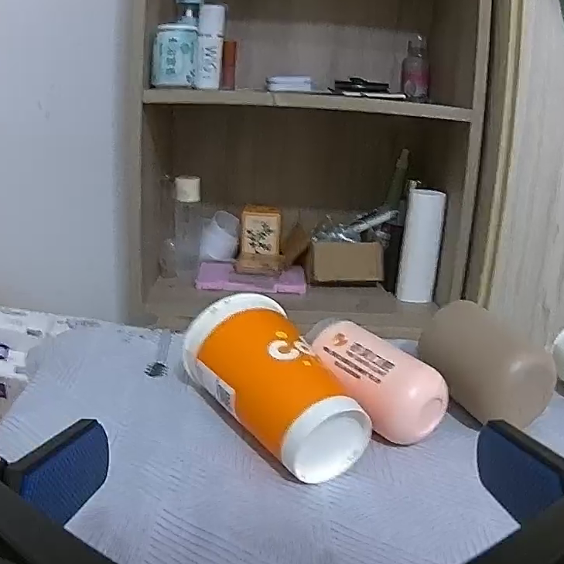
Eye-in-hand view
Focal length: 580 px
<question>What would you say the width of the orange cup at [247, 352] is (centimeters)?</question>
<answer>About 6.7cm</answer>
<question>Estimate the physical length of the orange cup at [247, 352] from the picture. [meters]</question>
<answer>About 0.154m</answer>
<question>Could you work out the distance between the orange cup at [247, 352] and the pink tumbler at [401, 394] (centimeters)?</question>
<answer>About 10.9cm</answer>
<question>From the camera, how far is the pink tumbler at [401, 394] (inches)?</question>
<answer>About 15.1in</answer>
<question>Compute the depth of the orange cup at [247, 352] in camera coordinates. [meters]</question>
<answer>About 0.388m</answer>
